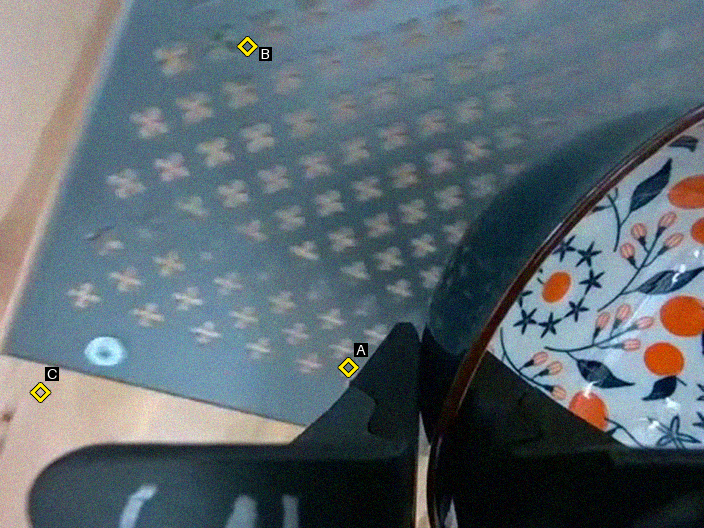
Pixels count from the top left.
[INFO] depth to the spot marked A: 154 mm
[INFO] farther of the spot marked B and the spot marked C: the spot marked C
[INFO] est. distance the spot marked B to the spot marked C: 249 mm
